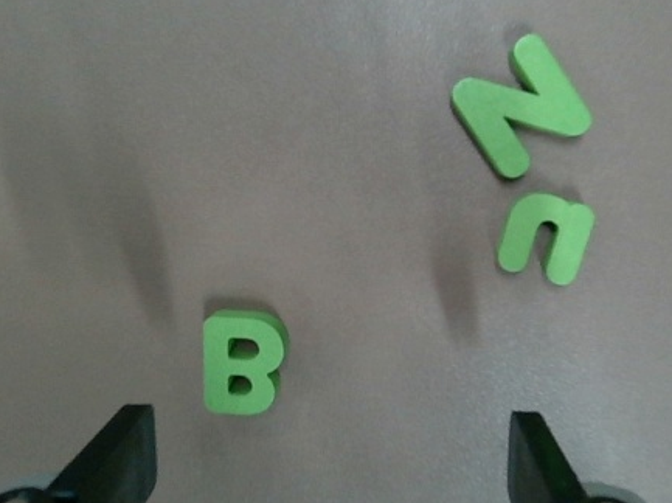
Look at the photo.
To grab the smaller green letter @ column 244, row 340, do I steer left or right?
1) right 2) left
2) left
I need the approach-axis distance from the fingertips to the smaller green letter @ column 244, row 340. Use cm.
2.8 cm
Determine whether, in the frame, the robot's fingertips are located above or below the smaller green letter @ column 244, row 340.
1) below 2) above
1) below
